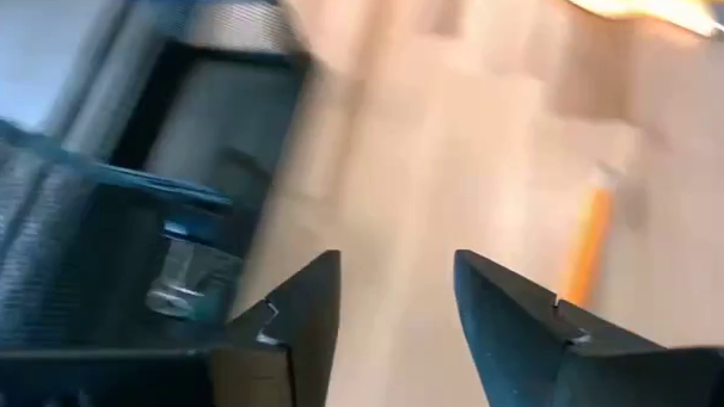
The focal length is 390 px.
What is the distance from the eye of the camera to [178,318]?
183 mm

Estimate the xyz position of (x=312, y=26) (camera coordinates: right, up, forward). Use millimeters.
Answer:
(-32, 114, 248)

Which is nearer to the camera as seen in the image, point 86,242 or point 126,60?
point 86,242

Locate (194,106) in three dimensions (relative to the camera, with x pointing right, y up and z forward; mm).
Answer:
(-106, 61, 246)

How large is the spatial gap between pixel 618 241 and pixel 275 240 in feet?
0.539

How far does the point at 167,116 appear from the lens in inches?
9.77

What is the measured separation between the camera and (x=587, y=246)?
170 mm

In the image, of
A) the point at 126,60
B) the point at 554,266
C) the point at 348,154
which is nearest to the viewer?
the point at 554,266

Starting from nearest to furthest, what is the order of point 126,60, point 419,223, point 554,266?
point 554,266 < point 419,223 < point 126,60

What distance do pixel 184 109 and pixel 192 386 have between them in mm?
245

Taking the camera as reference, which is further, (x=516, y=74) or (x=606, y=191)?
(x=516, y=74)

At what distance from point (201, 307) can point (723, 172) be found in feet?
0.805

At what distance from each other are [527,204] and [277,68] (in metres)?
0.166

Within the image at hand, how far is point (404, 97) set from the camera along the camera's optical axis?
0.708 ft

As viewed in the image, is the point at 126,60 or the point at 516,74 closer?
the point at 516,74

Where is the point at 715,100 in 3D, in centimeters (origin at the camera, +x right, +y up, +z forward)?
(16.6, 4.8, 17.7)

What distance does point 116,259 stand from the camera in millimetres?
192

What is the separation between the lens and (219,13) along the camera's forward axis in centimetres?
21.4

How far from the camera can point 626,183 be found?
0.175 meters

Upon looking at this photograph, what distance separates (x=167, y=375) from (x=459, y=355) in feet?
0.512

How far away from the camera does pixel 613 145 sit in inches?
7.16

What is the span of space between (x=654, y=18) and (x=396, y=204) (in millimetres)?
166

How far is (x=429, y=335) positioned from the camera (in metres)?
0.175
